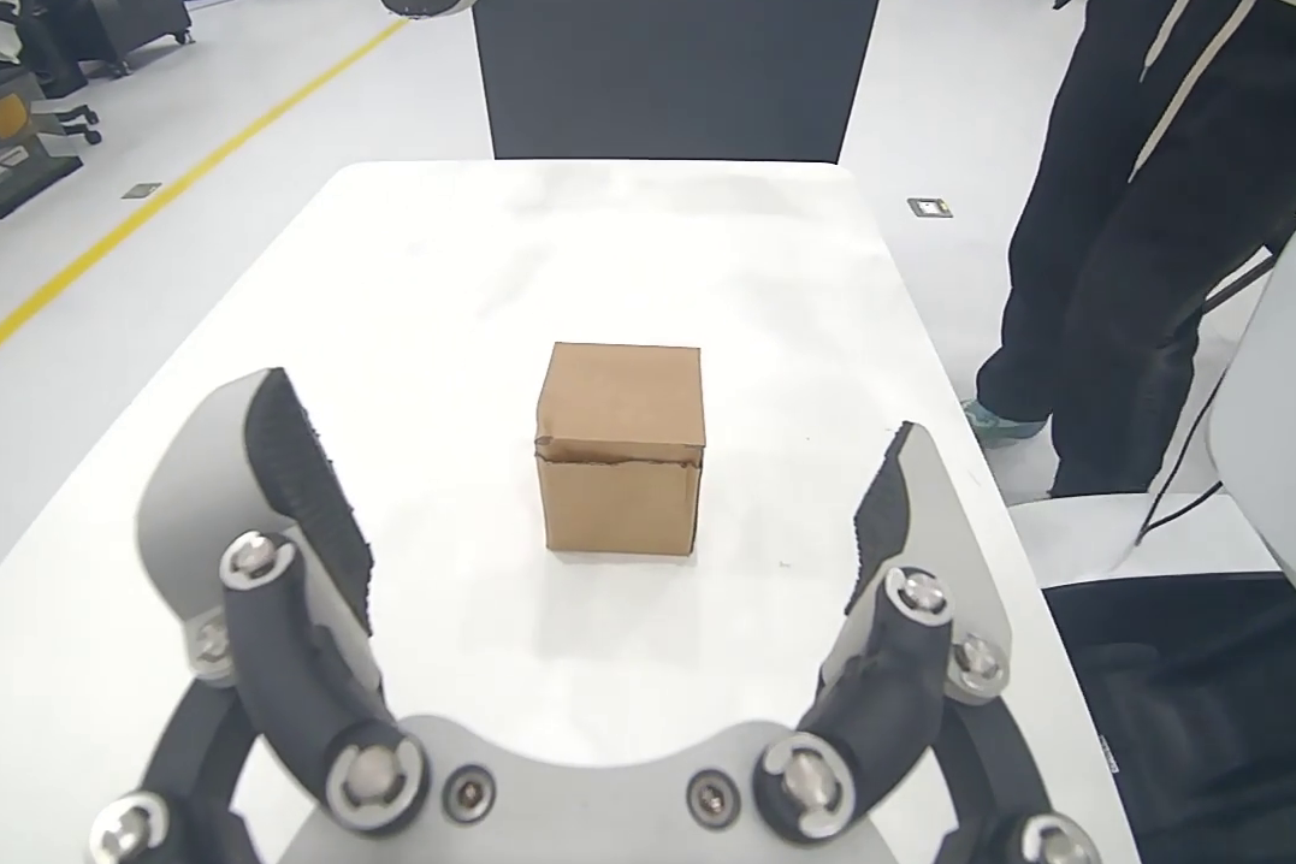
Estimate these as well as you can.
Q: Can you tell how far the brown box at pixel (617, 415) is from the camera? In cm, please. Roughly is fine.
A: The brown box at pixel (617, 415) sits about 27 centimetres away.
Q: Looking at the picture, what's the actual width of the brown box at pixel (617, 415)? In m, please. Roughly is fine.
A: 0.07 metres wide.
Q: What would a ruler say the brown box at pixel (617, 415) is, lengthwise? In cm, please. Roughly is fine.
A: It's 11 centimetres long.
